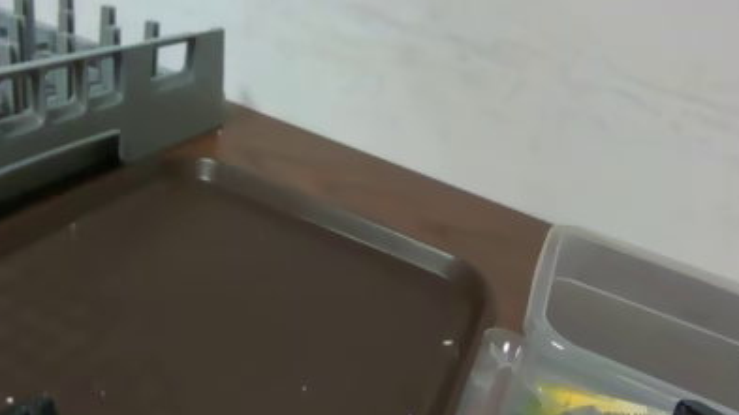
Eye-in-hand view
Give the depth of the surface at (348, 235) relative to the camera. Close to 0.491 m.
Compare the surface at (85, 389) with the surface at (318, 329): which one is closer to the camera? It looks like the surface at (85, 389) is nearer.
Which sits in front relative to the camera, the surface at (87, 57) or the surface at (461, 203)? The closer one is the surface at (87, 57).
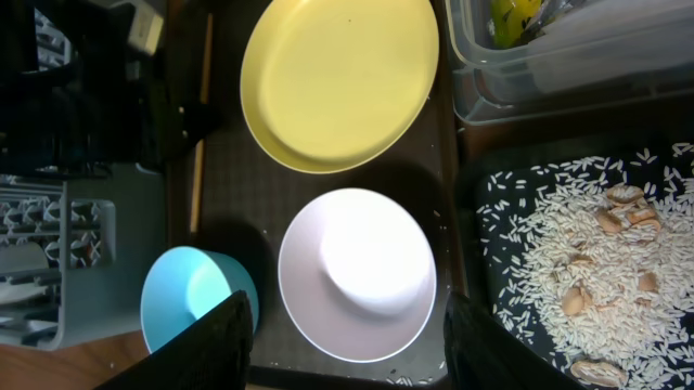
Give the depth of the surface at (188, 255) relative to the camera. Close to 0.328 m.
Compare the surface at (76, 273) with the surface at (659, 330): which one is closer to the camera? It looks like the surface at (659, 330) is nearer.
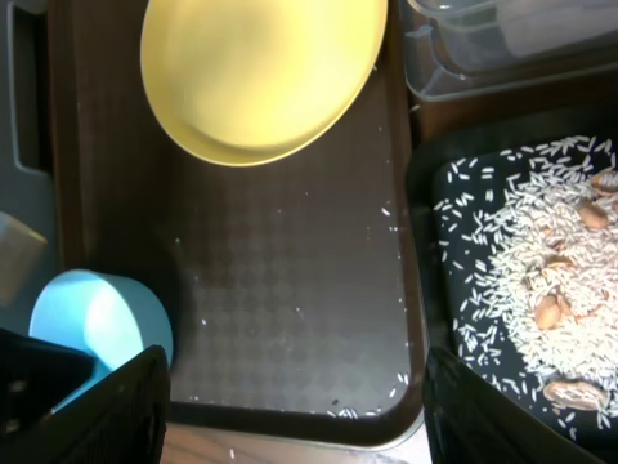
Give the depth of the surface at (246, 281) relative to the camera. Close to 0.299 m.
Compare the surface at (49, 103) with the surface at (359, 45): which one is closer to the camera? It looks like the surface at (359, 45) is nearer.
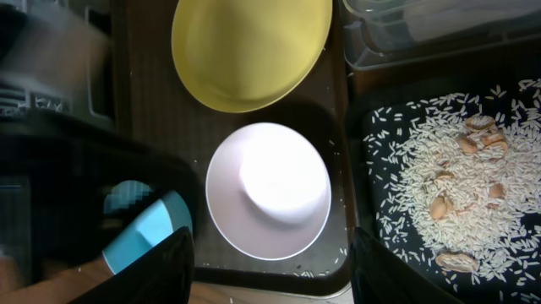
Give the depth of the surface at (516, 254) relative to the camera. Close to 0.204 m.
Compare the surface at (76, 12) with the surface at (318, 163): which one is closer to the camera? It looks like the surface at (318, 163) is nearer.
